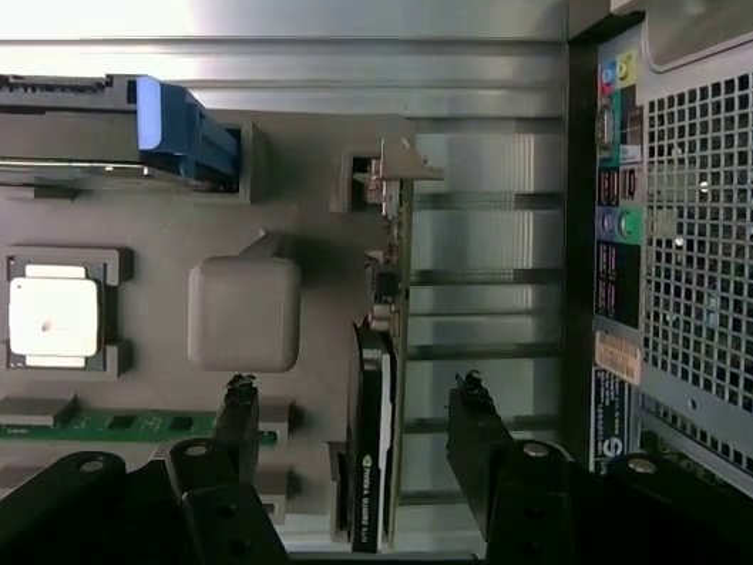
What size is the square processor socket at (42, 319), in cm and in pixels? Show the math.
True span ~ 4.3 cm
Edge pixels: (9, 319), (98, 319)
Apparent span = 98 - 9 = 89 px
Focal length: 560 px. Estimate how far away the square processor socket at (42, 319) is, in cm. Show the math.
Distance = focal length * true span / apparent span = 560 * 4.3 / 89 = 27.1 cm
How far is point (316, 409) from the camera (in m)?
0.290
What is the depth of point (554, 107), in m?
0.290
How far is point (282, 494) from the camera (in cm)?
26.8
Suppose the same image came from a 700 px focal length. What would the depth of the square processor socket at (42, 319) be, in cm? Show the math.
Distance = focal length * true span / apparent span = 700 * 4.3 / 89 = 33.8 cm
